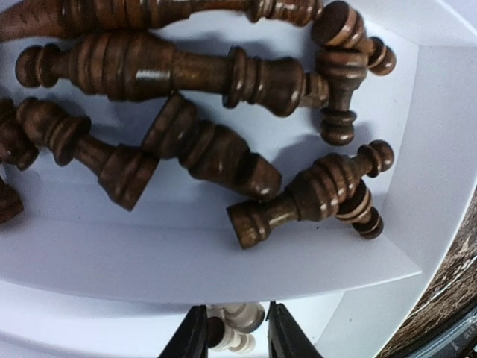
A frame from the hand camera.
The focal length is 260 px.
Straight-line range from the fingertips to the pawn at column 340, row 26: 0.104 meters.
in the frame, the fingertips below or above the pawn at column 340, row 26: Below.
